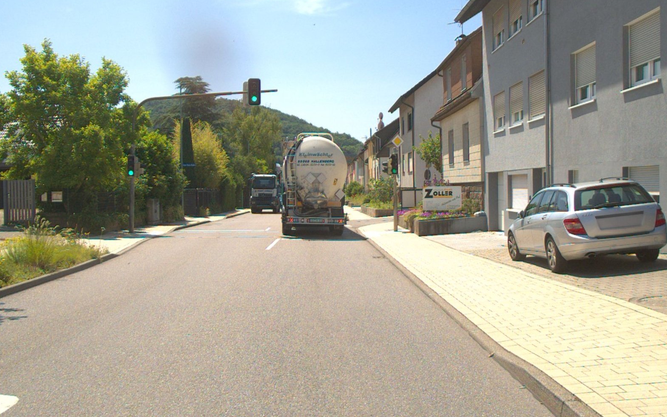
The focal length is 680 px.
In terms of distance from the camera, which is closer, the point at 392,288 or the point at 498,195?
the point at 392,288

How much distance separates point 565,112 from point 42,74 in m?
20.2

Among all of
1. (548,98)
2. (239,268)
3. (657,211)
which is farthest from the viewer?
(548,98)

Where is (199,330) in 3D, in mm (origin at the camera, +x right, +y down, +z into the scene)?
(-1550, 1346, 7949)

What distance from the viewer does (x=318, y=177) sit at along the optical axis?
25.6 m

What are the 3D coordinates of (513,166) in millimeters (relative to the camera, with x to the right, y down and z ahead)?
(5872, -1317, 22311)

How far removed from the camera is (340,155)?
26007 millimetres

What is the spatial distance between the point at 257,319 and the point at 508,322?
3.08m

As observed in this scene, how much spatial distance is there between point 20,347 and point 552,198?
8.84 metres

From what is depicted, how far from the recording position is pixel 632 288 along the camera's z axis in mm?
9240

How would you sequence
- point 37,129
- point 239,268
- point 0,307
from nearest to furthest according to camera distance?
point 0,307 → point 239,268 → point 37,129

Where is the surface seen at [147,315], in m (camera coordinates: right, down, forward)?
(-2.39, 1.31, 8.80)

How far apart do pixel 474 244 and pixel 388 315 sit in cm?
1204

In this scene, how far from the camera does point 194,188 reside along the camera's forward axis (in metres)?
50.7

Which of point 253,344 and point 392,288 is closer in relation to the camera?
point 253,344

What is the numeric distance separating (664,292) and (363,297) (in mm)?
4148

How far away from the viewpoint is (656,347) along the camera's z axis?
6.13 m

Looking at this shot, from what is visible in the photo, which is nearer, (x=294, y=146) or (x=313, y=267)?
(x=313, y=267)

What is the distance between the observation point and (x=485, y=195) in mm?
26230

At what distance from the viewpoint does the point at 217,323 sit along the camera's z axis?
8.23 meters

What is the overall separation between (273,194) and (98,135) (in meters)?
37.5

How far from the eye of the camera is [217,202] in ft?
187

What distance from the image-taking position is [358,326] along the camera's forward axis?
27.0ft
